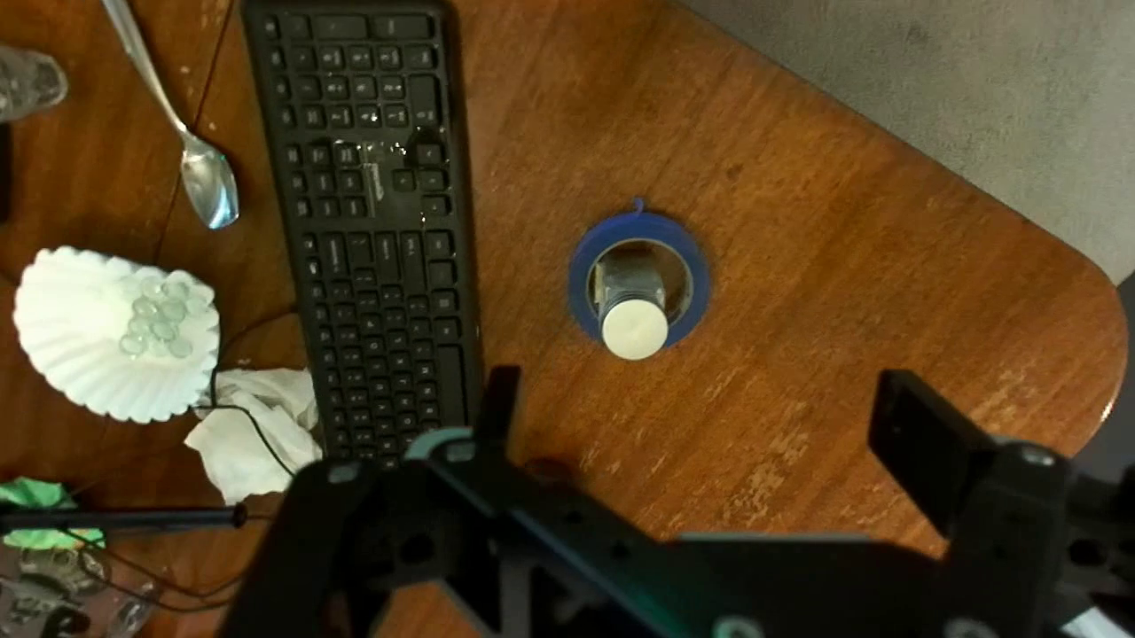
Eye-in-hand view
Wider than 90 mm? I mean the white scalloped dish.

Yes.

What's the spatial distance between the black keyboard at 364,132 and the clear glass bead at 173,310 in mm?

228 mm.

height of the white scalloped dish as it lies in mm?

50 mm.

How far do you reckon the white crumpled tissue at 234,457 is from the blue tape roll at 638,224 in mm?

393 mm.

